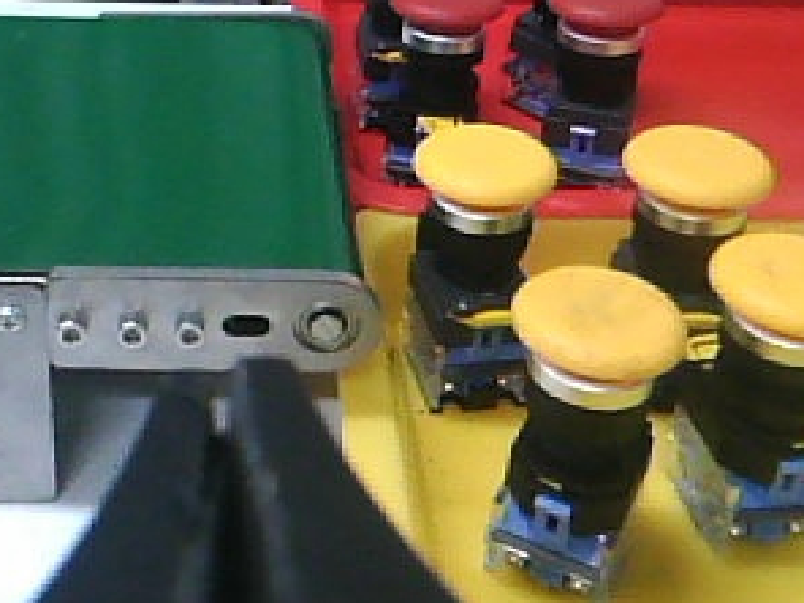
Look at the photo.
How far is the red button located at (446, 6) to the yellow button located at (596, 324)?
0.17 m
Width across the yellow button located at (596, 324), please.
0.04 m
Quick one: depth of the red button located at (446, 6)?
0.45 m
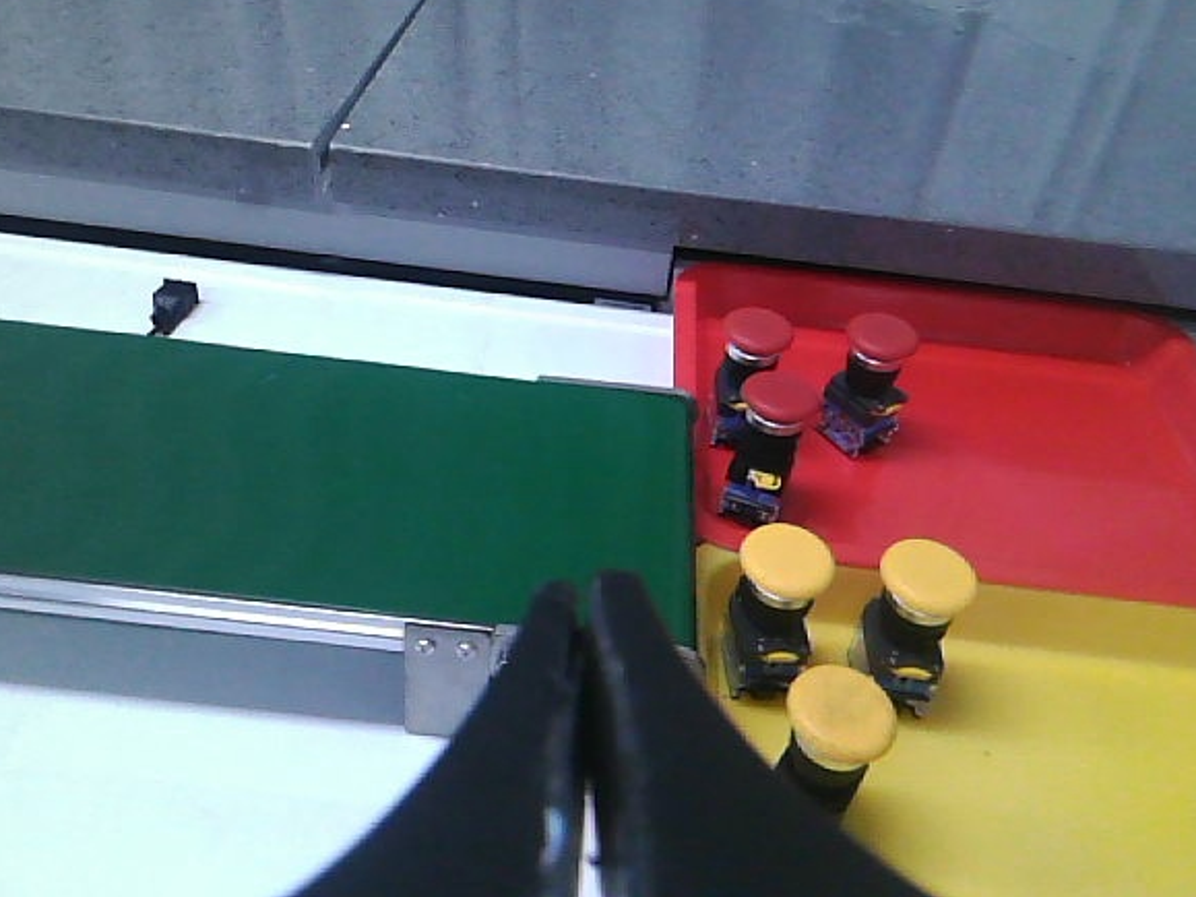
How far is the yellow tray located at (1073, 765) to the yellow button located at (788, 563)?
0.15 m
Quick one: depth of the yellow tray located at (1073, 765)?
0.43 m
